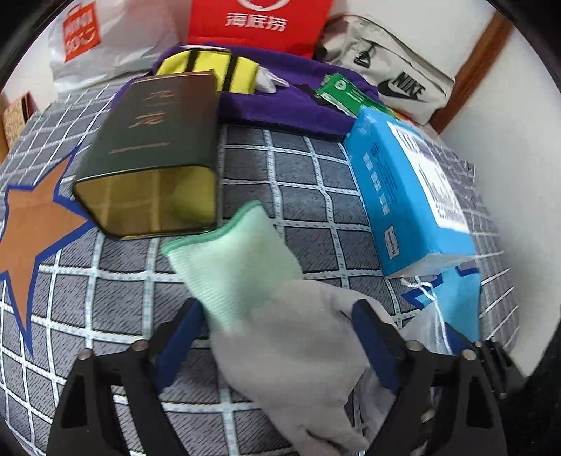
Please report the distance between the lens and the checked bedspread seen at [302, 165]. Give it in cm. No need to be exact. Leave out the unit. 18
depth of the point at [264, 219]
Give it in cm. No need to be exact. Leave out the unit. 14
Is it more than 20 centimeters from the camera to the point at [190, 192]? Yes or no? No
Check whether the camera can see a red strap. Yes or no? No
